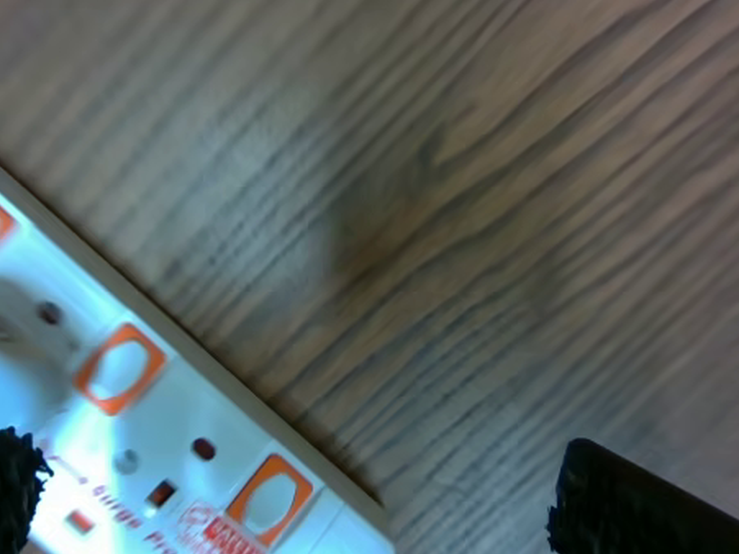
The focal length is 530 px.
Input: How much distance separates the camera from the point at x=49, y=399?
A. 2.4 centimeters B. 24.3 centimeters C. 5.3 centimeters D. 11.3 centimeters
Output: D
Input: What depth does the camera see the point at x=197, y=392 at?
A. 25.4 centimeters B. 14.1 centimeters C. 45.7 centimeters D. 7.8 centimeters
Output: B
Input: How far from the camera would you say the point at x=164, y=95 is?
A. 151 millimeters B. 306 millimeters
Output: A
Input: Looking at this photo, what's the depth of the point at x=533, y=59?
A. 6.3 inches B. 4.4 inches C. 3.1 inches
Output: A
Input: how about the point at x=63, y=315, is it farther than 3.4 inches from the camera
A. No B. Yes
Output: B
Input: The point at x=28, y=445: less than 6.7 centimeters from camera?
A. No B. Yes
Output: A
